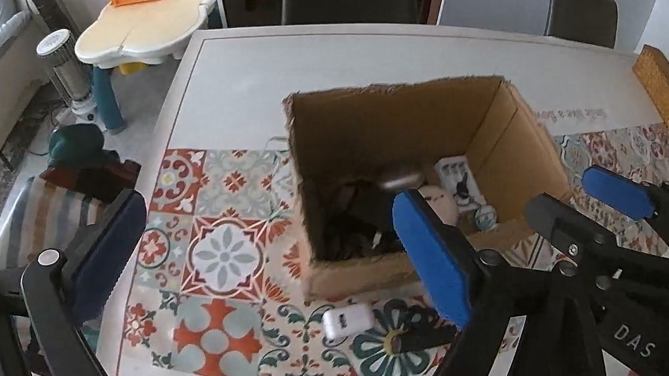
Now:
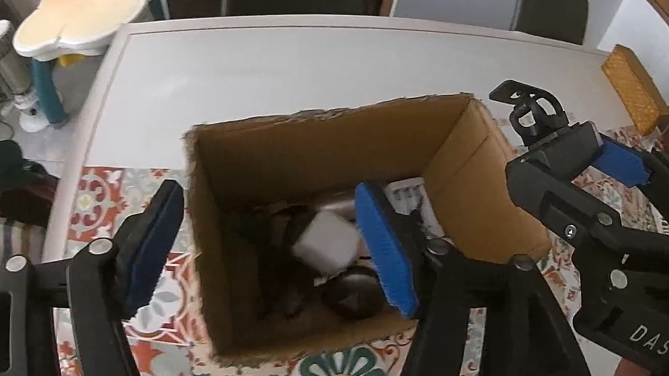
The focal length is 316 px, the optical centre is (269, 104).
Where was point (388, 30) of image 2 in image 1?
[434, 37]
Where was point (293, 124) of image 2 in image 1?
[366, 95]
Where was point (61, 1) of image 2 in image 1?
[121, 13]
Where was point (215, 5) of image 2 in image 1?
[275, 17]
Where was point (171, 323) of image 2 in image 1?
[246, 282]
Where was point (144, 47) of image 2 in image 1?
[218, 50]
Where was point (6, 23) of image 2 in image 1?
[67, 32]
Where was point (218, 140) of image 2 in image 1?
[309, 107]
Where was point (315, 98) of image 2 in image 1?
hidden
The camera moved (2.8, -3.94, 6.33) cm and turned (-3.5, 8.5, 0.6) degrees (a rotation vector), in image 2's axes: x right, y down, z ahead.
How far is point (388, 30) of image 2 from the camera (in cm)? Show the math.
Match in image 1: (434, 37)
Lens distortion: too large to triangulate
Depth ≈ 53.8 cm
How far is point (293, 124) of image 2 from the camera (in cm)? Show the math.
Match in image 1: (366, 95)
Lens distortion: small
Corrected for the turn = (366, 95) rotated by (3.5, -8.5, -0.6) degrees = (317, 75)
Disparity in y = 75 − 124 = -49 px
Pixels from centre = 75 − 104 = -29 px
Depth = (focal length × move down − pixels from centre × move ahead) / disparity = (316 × (-3.94) − (-29) × 6.33) / (-49) = (-1245.04 − (-183.57)) / (-49) = -1061.47 / (-49) = 21.7 cm
